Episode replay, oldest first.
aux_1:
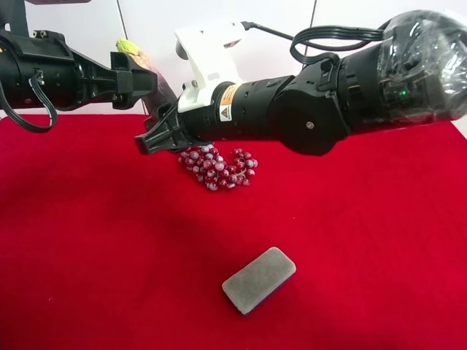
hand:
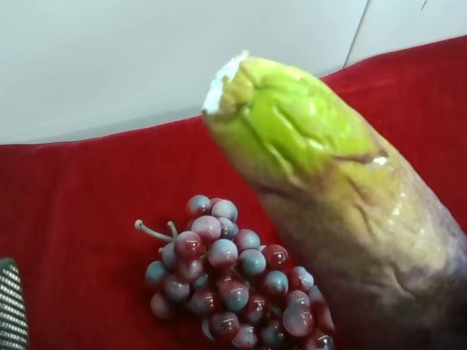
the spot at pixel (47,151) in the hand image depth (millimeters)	462
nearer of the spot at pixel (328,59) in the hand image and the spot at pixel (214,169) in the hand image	spot at pixel (214,169) in the hand image
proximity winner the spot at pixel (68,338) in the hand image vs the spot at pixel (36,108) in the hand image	spot at pixel (68,338) in the hand image
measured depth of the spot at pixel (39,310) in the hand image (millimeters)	378
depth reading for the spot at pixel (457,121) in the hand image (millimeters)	555
